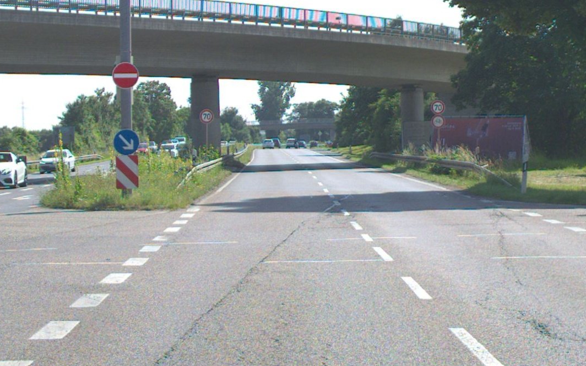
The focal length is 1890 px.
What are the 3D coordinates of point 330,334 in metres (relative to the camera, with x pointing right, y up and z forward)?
(0.29, -1.19, 14.80)

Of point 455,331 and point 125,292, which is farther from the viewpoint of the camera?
point 125,292

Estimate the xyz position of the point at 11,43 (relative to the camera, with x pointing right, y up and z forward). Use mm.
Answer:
(-11867, 5852, 79533)

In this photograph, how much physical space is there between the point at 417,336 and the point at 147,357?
2406 mm

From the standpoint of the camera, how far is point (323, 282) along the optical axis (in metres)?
20.5

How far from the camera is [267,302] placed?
17.9 metres

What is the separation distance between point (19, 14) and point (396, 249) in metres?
50.2

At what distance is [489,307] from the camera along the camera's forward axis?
17141mm

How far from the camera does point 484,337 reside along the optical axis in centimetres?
1454

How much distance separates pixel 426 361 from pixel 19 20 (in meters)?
64.1

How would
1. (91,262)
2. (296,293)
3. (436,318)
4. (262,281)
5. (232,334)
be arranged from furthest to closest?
1. (91,262)
2. (262,281)
3. (296,293)
4. (436,318)
5. (232,334)

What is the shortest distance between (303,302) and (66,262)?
21.3ft

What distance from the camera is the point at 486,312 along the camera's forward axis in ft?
54.3

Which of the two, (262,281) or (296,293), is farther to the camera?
(262,281)

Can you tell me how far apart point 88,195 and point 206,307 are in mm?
25920

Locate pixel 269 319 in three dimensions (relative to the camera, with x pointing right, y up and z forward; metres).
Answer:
(-0.20, -1.16, 16.14)

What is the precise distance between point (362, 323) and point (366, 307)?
1.45 metres

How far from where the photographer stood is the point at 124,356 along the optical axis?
1333 centimetres

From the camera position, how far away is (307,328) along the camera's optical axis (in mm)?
15383

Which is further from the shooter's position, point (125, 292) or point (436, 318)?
point (125, 292)

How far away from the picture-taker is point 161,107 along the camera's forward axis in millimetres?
42557

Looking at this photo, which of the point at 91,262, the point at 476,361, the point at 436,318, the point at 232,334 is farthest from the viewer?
the point at 91,262

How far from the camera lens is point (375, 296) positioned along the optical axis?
18587 mm
